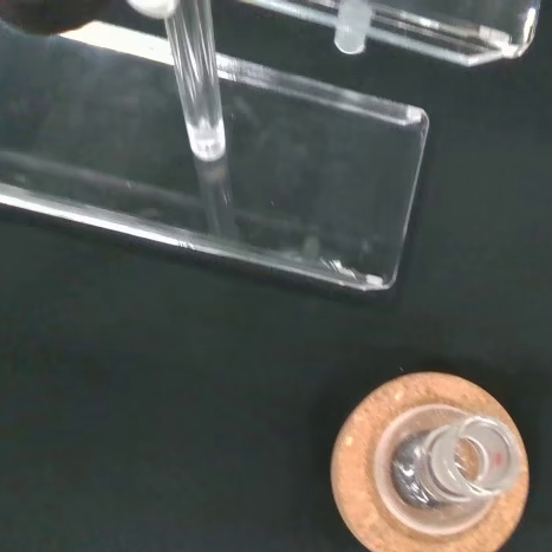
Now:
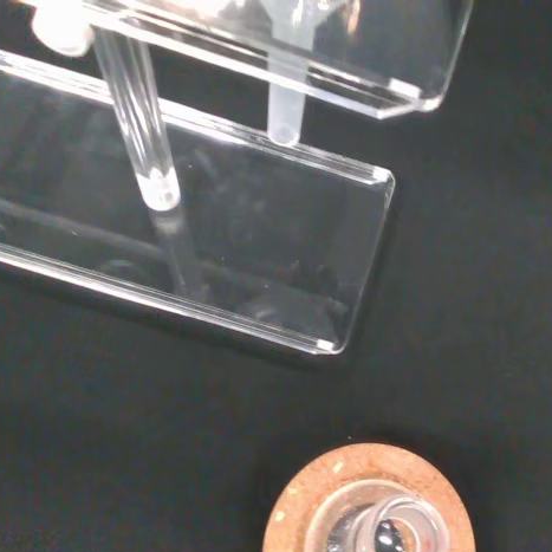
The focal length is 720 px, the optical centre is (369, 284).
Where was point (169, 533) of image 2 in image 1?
[243, 461]
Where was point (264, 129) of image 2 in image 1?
[301, 74]
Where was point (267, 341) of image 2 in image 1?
[319, 279]
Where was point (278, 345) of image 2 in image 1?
[328, 285]
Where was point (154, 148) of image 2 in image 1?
[205, 97]
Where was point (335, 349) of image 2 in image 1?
[384, 284]
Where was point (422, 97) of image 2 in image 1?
[511, 43]
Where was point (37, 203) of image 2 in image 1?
[86, 156]
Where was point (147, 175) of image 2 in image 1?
[196, 125]
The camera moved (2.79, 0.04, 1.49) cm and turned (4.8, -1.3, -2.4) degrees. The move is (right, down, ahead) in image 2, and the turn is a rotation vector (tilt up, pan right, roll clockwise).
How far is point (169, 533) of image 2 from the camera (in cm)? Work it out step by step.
Same point in image 1: (243, 461)
Lens distortion: small
Corrected for the turn = (243, 461) rotated by (-4.8, 1.3, 2.4) degrees = (248, 520)
Shift in x = 248 - 169 = 79 px
Pixels from centre = 248 - 369 = -121 px
Depth = (focal length × move right - pixels from centre × move ahead) / shift = (720 × 2.79 - (-121) × 1.49) / 79 = (2008.8 - (-180.29)) / 79 = 2189.09 / 79 = 27.7 cm
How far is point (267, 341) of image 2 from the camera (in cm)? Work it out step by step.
Same point in image 1: (319, 279)
Lens distortion: small
Corrected for the turn = (319, 279) rotated by (-4.8, 1.3, 2.4) degrees = (334, 338)
Shift in x = 334 - 267 = 67 px
Pixels from centre = 334 - 369 = -35 px
Depth = (focal length × move right - pixels from centre × move ahead) / shift = (720 × 2.79 - (-35) × 1.49) / 67 = (2008.8 - (-52.15)) / 67 = 2060.95 / 67 = 30.8 cm
